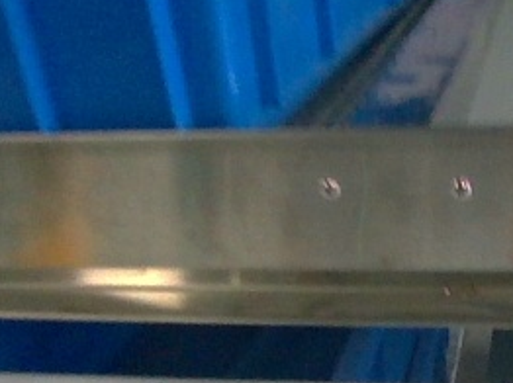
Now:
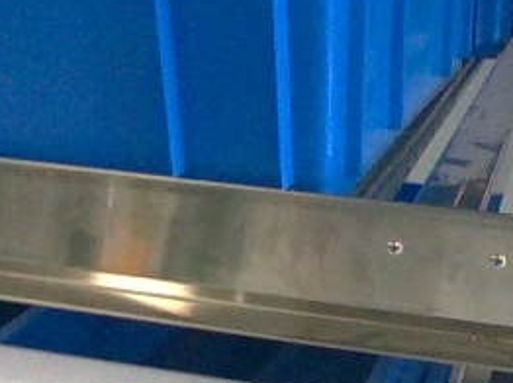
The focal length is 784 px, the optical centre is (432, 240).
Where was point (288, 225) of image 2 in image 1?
[194, 176]
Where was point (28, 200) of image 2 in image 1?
out of view
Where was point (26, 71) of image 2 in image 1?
out of view
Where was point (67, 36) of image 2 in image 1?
out of view
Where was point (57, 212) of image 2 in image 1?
out of view
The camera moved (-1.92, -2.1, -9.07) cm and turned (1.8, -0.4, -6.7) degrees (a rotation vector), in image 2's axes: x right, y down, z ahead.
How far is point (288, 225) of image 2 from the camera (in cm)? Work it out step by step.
Same point in image 1: (194, 176)
Lens distortion: small
With the camera's turn undone = (194, 176) rotated by (-1.8, 0.4, 6.7) degrees = (208, 174)
Shift in x = 208 - 288 = -80 px
Pixels from centre = 208 - 432 = -224 px
Depth = (focal length * move right - pixels from centre * move ahead) / shift = (784 * (-1.92) - (-224) * (-9.07)) / (-80) = (-1505.28 - 2031.68) / (-80) = -3536.96 / (-80) = 44.2 cm
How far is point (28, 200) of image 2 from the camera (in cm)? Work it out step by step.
Same point in image 1: out of view, so can't triangulate
Depth by eye ≈ 46.2 cm
